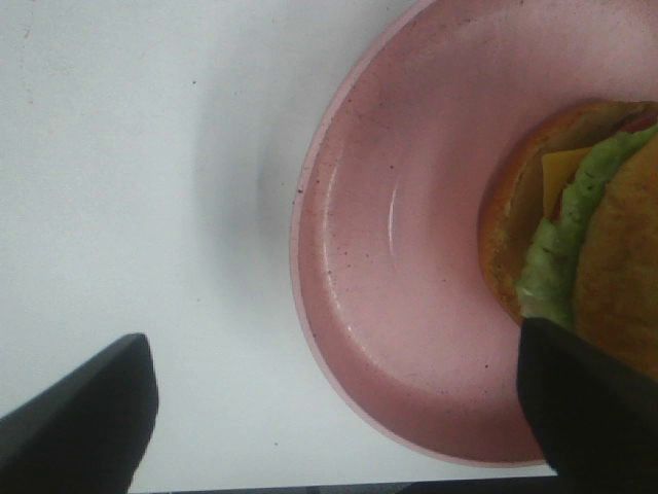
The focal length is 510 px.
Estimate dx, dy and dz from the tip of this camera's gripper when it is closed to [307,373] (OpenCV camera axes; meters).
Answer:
(-0.009, 0.028, 0.092)

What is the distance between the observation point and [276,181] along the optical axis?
0.187 metres

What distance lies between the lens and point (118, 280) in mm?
186

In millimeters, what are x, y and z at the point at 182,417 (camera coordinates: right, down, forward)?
(-58, 75, 206)

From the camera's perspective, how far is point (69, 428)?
87 millimetres

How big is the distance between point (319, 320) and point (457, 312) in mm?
59

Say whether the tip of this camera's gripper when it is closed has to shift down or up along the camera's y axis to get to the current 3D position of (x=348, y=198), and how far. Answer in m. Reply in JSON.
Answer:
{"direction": "up", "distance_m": 0.043}

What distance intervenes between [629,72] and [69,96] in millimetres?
205

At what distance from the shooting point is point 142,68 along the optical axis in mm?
169

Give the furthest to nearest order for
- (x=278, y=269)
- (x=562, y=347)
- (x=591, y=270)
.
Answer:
(x=278, y=269) > (x=591, y=270) > (x=562, y=347)

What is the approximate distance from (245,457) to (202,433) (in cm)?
2.2

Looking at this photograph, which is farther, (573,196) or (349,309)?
(349,309)

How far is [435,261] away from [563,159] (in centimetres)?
6.1

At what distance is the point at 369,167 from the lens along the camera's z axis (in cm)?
19.3

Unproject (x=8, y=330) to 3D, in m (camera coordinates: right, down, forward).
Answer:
(-0.113, 0.036, 0.184)

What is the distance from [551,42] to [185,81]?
5.29 inches

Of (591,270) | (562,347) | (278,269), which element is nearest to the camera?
(562,347)

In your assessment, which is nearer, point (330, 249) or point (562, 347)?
point (562, 347)

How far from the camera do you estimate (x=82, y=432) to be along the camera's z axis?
92mm

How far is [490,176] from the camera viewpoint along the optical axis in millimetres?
205

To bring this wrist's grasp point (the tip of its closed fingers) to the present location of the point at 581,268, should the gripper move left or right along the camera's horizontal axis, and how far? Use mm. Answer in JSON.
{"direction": "right", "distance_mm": 80}

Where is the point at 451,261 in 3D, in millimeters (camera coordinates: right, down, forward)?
(50, 14, 210)

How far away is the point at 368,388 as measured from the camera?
0.216 meters

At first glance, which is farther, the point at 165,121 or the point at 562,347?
the point at 165,121

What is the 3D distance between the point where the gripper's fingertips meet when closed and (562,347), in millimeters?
50

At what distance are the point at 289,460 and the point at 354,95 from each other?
0.153 m

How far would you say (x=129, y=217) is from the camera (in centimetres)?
18.1
